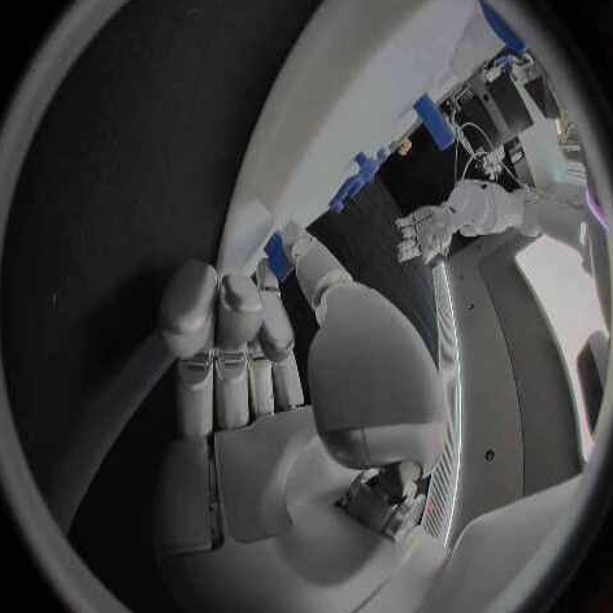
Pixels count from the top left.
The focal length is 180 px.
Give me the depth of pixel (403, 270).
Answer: around 1.65m
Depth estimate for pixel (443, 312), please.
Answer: around 2.12m
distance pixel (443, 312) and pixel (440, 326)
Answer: around 0.27m
